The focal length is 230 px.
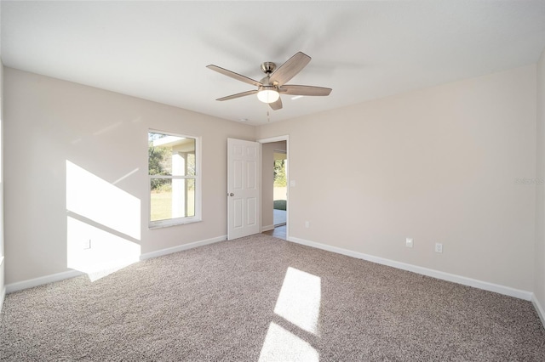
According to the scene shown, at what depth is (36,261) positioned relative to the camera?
2660 millimetres

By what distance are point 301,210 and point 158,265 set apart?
2.52 m

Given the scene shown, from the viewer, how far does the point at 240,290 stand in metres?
2.57

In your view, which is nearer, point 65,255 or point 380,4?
point 380,4

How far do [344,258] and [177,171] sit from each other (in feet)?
10.3

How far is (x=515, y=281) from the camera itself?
2.46m

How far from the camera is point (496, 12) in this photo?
1642 millimetres

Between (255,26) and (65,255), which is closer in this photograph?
(255,26)

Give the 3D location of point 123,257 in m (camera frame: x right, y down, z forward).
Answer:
(-2.12, 1.09, 3.29)

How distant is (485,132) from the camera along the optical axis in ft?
8.57

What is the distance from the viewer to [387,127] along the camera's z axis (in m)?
3.34

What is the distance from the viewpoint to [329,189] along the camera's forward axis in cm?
402

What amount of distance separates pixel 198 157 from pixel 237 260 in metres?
2.00

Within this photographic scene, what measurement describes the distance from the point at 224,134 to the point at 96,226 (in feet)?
8.49

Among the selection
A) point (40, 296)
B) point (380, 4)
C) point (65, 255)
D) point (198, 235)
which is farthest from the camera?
point (198, 235)

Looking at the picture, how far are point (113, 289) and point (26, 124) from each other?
6.82 ft

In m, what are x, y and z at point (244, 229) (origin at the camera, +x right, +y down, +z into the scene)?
(-0.58, 1.01, 4.86)

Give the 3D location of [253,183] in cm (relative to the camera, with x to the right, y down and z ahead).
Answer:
(-42, 6, 504)

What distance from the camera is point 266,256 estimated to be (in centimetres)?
367

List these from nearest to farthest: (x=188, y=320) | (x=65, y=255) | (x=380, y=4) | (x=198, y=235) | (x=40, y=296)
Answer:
1. (x=380, y=4)
2. (x=188, y=320)
3. (x=40, y=296)
4. (x=65, y=255)
5. (x=198, y=235)

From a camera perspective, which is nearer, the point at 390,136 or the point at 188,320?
the point at 188,320

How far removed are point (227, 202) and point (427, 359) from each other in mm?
3705

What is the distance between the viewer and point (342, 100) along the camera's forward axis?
3533 mm
